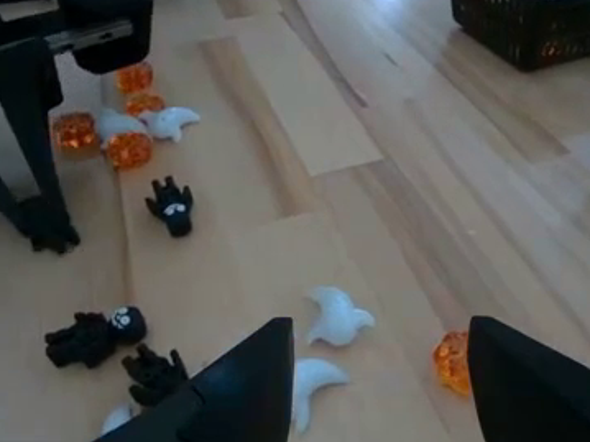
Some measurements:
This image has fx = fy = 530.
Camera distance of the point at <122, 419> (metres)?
0.181m from the camera.
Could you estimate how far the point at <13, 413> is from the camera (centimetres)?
Close to 18.8cm.
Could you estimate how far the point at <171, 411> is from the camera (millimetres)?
Its depth is about 67mm.
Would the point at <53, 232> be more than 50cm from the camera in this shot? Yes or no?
No.
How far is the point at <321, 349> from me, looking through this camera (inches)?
The point at <321, 349> sits about 7.9in away.
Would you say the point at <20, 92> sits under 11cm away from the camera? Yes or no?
No.
